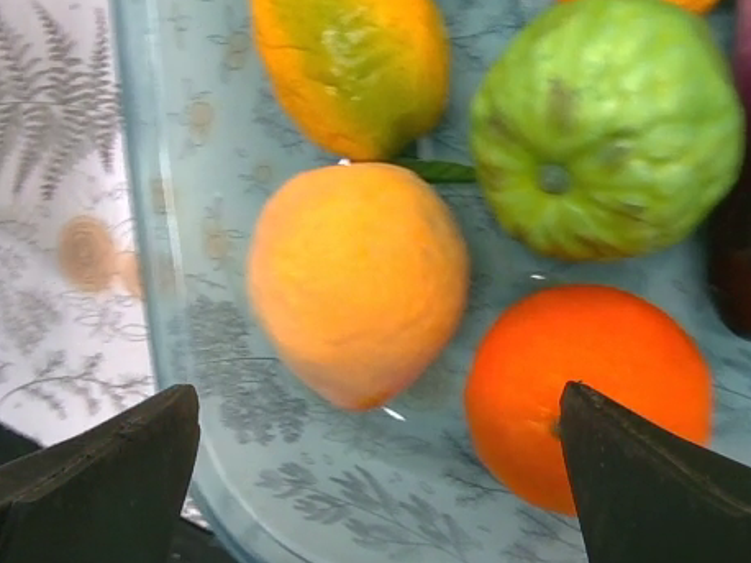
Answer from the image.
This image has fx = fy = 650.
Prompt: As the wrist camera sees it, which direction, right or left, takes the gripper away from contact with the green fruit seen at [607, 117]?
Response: left

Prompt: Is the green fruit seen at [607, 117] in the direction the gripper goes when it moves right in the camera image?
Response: yes

